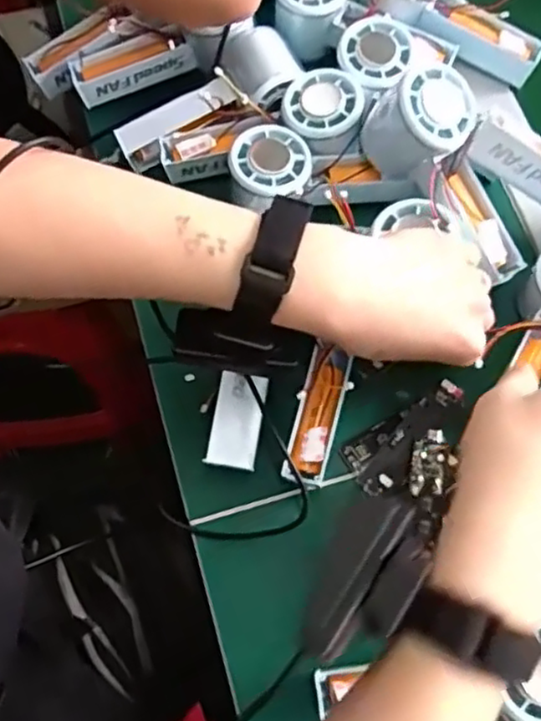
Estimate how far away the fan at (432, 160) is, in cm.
45.9
